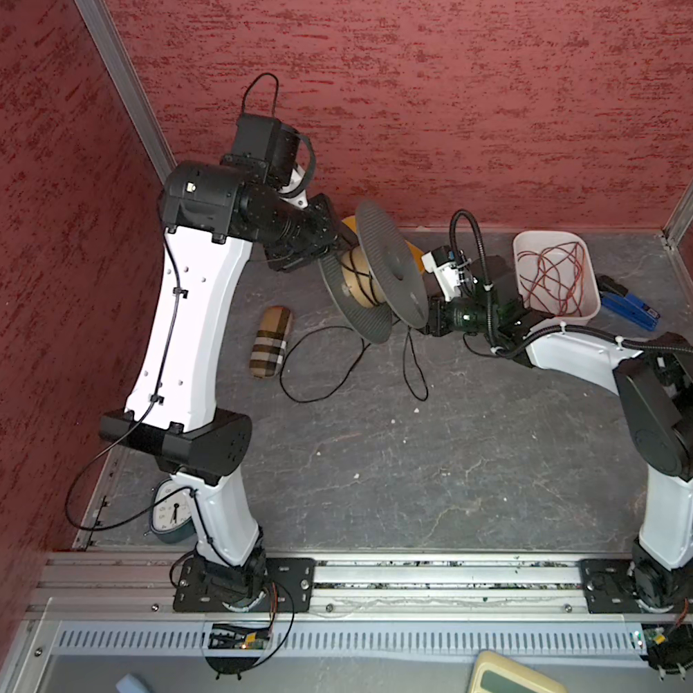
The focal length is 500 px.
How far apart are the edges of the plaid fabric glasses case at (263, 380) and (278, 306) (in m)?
0.16
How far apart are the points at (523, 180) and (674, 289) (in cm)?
42.2
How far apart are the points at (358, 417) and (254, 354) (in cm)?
24.2
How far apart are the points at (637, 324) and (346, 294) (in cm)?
68.8
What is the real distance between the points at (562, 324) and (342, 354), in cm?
50.7
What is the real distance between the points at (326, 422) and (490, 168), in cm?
64.4
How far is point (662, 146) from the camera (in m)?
1.08
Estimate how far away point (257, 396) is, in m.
0.96
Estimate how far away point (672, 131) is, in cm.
104.9
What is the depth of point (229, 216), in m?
0.44
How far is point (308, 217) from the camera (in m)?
0.60
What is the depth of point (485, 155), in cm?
109.3
